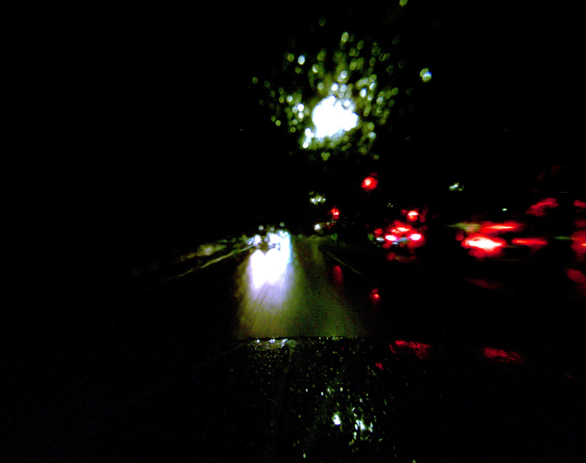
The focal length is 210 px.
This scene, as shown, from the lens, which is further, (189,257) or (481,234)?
(189,257)

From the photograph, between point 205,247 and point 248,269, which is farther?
point 205,247

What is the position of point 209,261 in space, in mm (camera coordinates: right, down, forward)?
(-4606, 1504, 11153)

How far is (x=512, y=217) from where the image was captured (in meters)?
50.3

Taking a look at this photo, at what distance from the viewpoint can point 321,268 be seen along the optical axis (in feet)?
28.6

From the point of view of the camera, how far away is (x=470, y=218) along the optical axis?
6062cm

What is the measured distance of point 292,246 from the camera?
20900 mm

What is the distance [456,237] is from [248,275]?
761 centimetres

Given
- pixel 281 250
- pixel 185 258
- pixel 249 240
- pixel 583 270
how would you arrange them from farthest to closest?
pixel 249 240, pixel 281 250, pixel 185 258, pixel 583 270

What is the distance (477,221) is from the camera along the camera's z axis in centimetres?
5765

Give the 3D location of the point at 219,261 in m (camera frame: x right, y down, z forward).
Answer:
(-4.37, 1.63, 12.06)

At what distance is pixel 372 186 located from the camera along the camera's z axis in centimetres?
2181

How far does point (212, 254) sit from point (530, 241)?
14350mm

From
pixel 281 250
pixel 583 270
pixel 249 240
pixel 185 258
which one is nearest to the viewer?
pixel 583 270

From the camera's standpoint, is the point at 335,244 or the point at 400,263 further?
the point at 335,244

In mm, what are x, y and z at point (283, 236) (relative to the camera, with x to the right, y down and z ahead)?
(-1851, 384, 34969)

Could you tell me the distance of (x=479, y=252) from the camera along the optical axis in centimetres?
608

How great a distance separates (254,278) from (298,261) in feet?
12.8

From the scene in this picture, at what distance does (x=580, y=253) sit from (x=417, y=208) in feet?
57.8

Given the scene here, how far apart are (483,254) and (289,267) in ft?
21.8

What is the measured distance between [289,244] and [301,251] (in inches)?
351

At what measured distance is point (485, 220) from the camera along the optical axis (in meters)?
56.5

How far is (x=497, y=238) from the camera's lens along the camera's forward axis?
6.06 m
